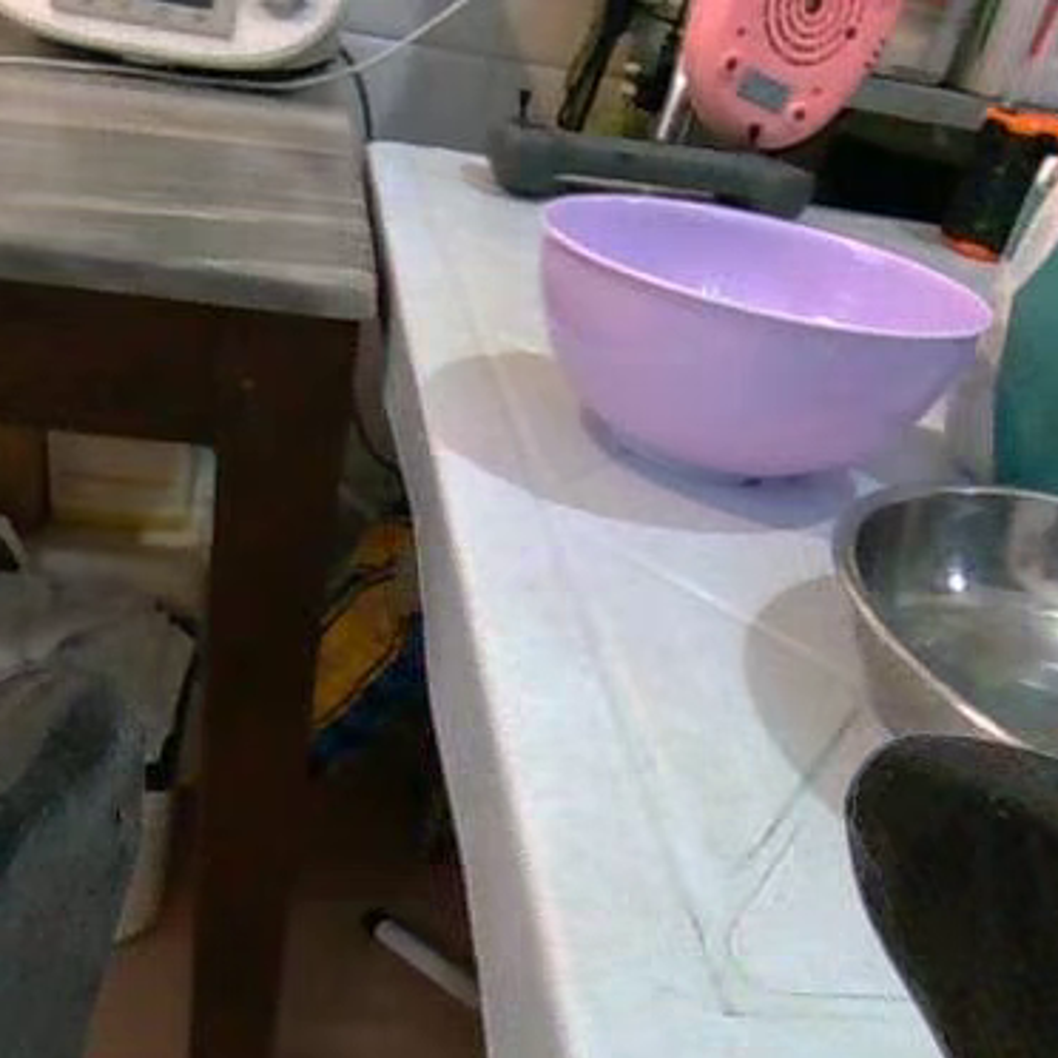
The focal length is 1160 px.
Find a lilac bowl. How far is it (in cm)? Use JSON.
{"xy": [743, 342], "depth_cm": 30.7}
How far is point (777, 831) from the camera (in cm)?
22.8
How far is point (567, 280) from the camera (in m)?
0.34
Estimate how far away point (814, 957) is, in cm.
20.2
